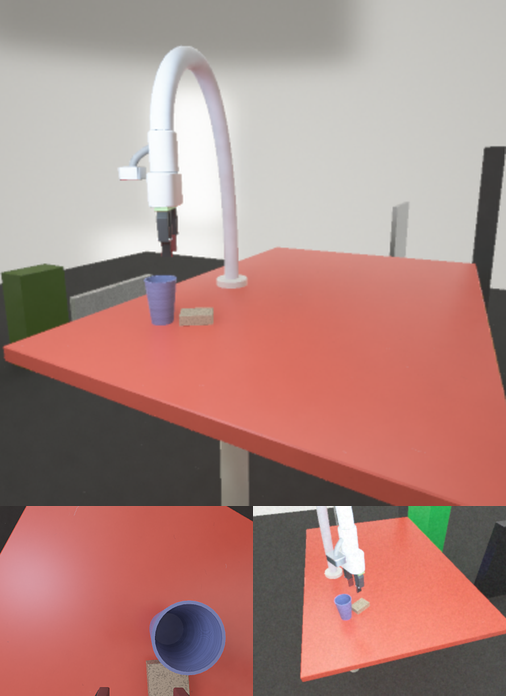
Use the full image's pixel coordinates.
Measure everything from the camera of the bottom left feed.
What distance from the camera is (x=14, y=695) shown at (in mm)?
289

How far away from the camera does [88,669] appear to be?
0.293 m

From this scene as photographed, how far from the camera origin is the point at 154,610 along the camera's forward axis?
0.975 feet

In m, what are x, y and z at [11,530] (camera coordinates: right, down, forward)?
(-0.605, -0.369, 1.243)

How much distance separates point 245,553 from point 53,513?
0.250 meters

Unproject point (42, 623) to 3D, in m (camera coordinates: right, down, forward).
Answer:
(-0.107, 0.029, 0.293)

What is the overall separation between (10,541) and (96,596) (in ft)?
0.416

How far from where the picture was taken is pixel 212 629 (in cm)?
21.8

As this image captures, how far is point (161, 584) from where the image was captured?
0.299 meters

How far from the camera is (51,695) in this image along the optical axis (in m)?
0.291

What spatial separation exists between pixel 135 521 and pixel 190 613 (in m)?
0.140

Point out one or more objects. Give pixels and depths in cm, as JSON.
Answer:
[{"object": "box", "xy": [163, 689], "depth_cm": 27.2}, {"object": "cup", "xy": [187, 637], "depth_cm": 27.4}]

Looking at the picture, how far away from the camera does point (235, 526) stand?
0.303 metres

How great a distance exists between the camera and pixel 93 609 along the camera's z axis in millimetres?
295
